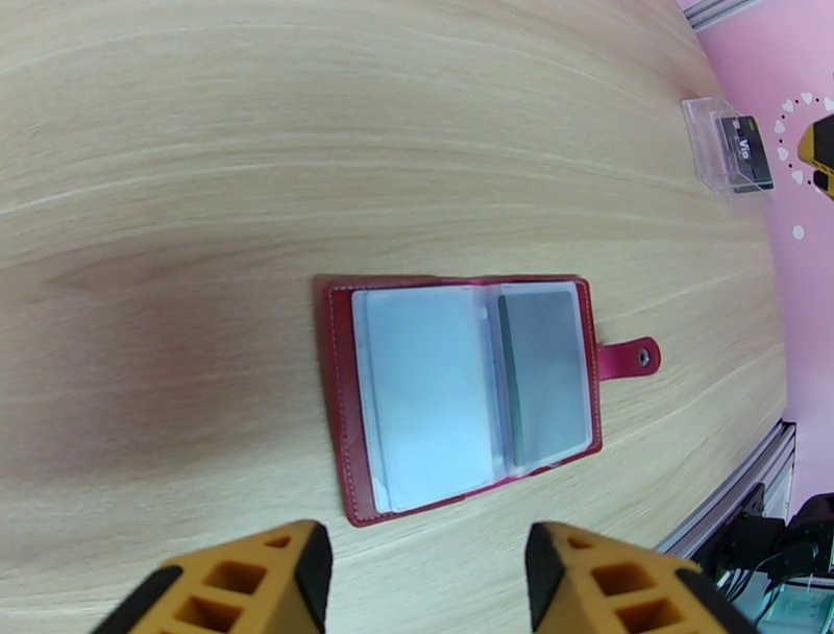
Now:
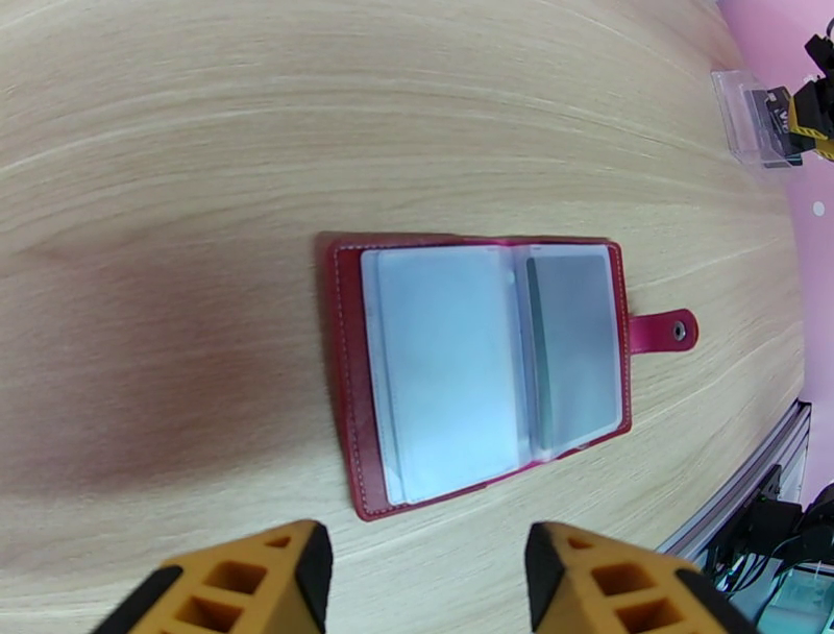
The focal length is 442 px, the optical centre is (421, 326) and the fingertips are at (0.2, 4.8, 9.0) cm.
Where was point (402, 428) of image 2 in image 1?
[388, 445]
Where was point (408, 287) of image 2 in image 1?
[392, 322]
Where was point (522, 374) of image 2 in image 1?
[496, 399]
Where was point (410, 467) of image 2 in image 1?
[395, 479]
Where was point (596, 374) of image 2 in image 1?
[565, 399]
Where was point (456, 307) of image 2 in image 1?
[434, 339]
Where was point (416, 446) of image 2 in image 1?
[401, 461]
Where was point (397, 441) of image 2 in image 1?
[384, 456]
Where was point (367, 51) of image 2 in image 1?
[357, 110]
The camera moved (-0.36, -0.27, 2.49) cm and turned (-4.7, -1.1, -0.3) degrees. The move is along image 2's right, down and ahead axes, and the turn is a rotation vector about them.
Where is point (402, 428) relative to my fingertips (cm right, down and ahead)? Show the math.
Match in image 1: (388, 445)
Lens distortion: small
With the camera's turn undone = (388, 445) rotated by (4.7, 1.1, 0.3) degrees = (397, 407)
Parallax in y = 407 - 428 = -21 px
Pixels from centre = 407 - 326 = 81 px
Depth = (focal length * move down - pixels from centre * move ahead) / parallax = (442 * (-0.27) - 81 * 2.49) / (-21) = (-119.34 - 201.69) / (-21) = -321.03 / (-21) = 15.3 cm
Right of the camera = (x - centre x) * depth / focal length = (402 - 421) * 15.3 / 442 = -0.7 cm
Down from the camera = (y - centre y) * depth / focal length = (428 - 326) * 15.3 / 442 = 3.5 cm
From the fingertips = (right, down, depth) - fingertips = (-0.7, 3.5, 15.3) - (0.2, 4.8, 9.0) = (-0.9, -1.3, 6.3) cm
Would closing now pinch that exact spot? no
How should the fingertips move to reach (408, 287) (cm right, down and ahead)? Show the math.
Match in image 1: (392, 322)
Lens distortion: small
With the camera's turn undone = (392, 322) rotated by (4.7, 1.1, 0.3) degrees = (401, 286)
Parallax in x = 401 - 408 = -7 px, too small to triangulate
Depth by eye ≈ 16.0 cm
Right of the camera = (x - centre x) * depth / focal length = (408 - 421) * 16.0 / 442 = -0.5 cm
Down from the camera = (y - centre y) * depth / focal length = (287 - 326) * 16.0 / 442 = -1.4 cm
From the fingertips = (right, down, depth) - fingertips = (-0.5, -1.4, 16.0) - (0.2, 4.8, 9.0) = (-0.7, -6.2, 7.0) cm
Would closing now pinch that exact spot? no
